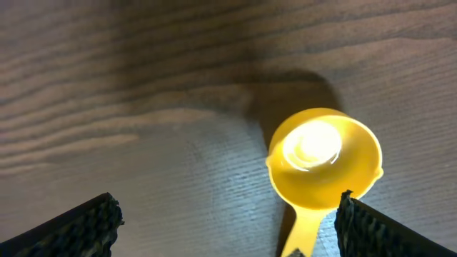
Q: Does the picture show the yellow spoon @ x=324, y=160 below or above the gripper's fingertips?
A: above
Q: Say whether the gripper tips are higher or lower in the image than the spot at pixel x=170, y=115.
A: lower
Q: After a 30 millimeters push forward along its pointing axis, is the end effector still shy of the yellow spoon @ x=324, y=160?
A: yes
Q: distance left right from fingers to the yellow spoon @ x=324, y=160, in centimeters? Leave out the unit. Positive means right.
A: 6.7
